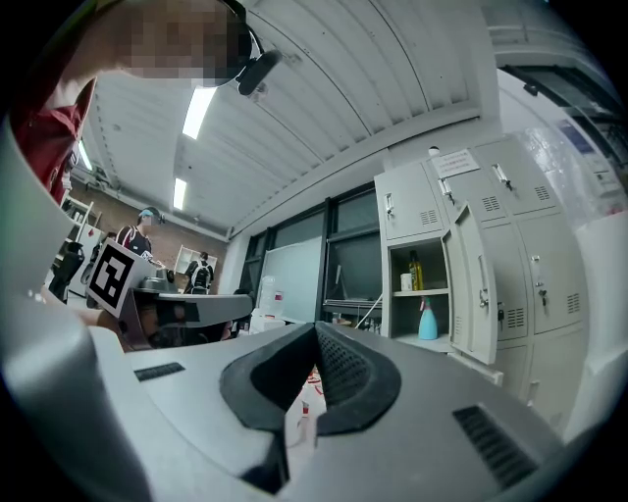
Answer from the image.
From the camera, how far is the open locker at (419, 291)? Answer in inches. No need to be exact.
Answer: 22
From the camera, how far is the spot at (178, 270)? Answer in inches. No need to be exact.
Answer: 128
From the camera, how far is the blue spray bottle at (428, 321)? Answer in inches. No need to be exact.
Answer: 20
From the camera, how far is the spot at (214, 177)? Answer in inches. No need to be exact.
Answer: 89
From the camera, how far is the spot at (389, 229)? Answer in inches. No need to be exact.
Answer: 27
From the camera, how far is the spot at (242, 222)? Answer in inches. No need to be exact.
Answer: 145
